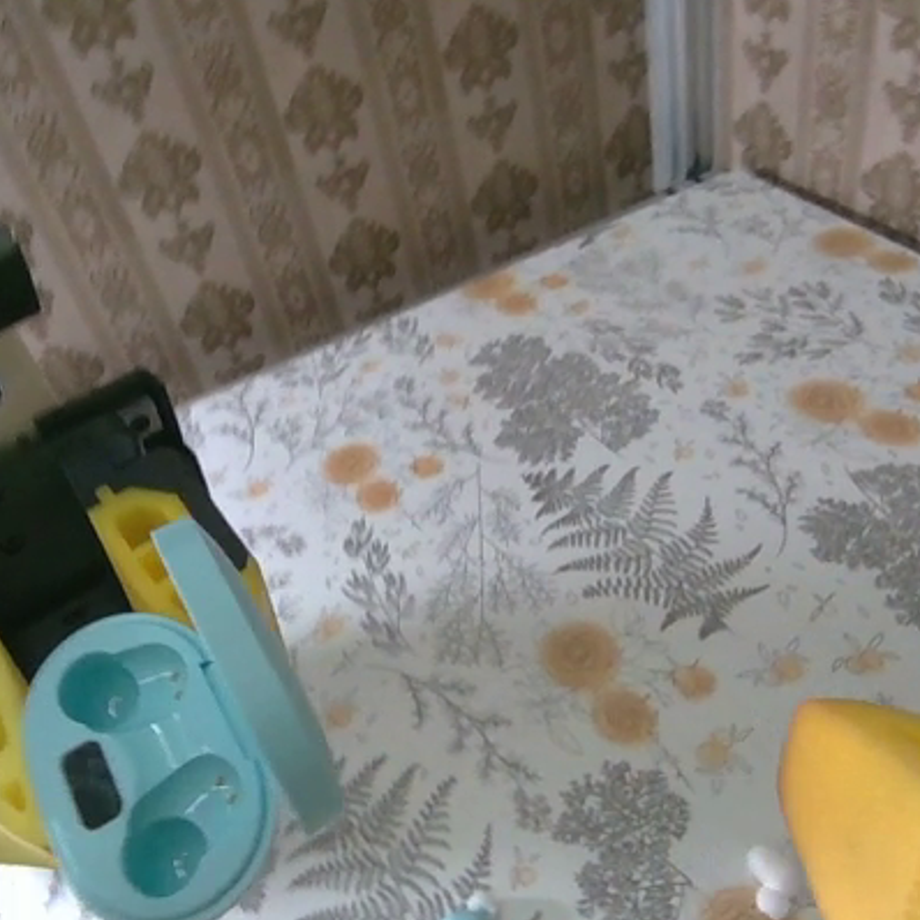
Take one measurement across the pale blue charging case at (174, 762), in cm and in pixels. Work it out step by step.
Real span ≈ 5.7 cm
Opposite edges: (90, 626), (249, 884)
Apparent span = sqrt((249 - 90)^2 + (884 - 626)^2) = 303 px
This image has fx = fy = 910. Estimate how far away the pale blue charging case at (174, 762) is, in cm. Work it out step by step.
Depth = focal length * real span / apparent span = 910 * 5.7 / 303 = 17.1 cm
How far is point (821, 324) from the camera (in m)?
0.613
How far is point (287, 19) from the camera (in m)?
0.682
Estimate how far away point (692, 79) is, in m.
0.797
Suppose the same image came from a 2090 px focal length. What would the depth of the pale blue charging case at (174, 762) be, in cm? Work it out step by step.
Depth = focal length * real span / apparent span = 2090 * 5.7 / 303 = 39.3 cm
